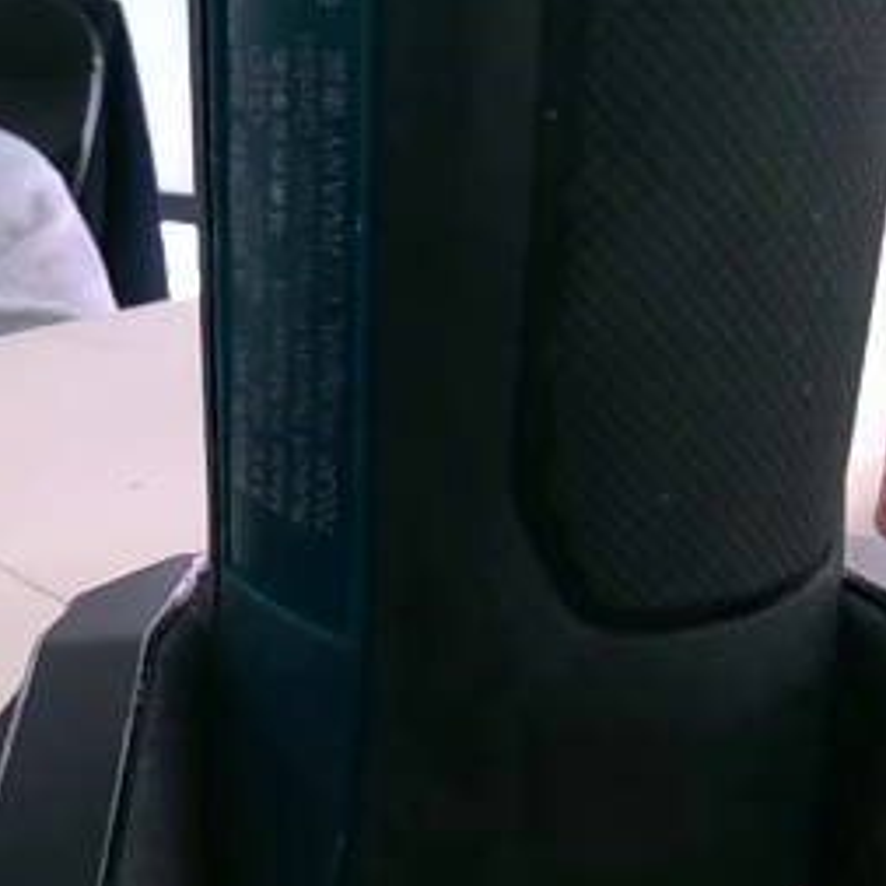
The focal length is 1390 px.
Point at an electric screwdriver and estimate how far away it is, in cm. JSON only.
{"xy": [555, 8], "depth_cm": 5.8}
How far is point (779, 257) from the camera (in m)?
0.064
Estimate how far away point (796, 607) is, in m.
0.072
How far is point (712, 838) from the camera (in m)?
0.073
